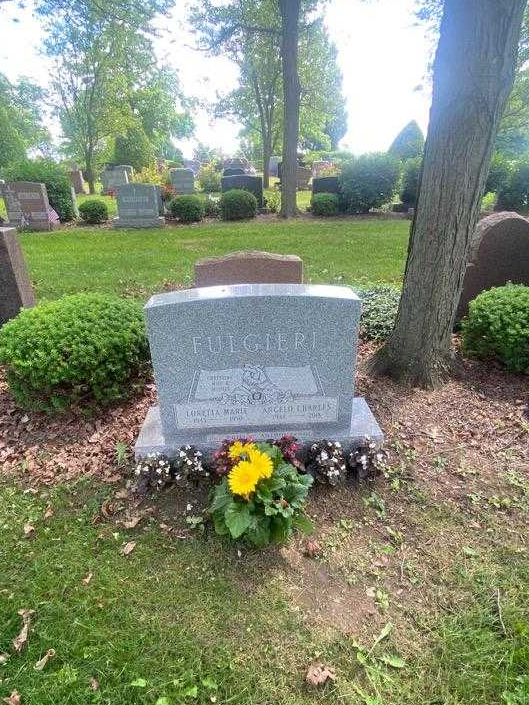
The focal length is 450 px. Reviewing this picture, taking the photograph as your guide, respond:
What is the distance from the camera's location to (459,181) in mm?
3833

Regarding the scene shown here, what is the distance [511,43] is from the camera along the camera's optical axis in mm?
3593

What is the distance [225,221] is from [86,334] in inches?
528

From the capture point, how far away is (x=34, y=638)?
2209mm

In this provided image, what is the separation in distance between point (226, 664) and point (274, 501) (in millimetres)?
894

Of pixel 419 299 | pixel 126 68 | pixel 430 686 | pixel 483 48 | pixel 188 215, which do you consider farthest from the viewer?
pixel 126 68

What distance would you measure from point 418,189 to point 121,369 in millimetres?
3086

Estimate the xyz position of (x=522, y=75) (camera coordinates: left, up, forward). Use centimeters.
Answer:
(-1362, 1442, 2524)

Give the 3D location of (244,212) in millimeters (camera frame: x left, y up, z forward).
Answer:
(710, 4861, 16448)

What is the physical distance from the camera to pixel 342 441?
337cm

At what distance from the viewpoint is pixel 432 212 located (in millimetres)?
3978

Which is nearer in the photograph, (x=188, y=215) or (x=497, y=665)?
(x=497, y=665)

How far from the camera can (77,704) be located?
192 cm

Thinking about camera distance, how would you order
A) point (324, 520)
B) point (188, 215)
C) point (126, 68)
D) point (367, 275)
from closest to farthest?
point (324, 520) → point (367, 275) → point (188, 215) → point (126, 68)

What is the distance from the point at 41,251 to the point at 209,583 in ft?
35.8

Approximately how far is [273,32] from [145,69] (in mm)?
18894

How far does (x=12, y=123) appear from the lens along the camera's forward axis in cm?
3920

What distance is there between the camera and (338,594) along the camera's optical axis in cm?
243

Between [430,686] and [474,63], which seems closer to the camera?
[430,686]

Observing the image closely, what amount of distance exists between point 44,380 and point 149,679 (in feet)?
8.53

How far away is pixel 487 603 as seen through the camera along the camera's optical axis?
7.73 ft

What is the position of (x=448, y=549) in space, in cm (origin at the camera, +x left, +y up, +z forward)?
(-116, -125, 270)
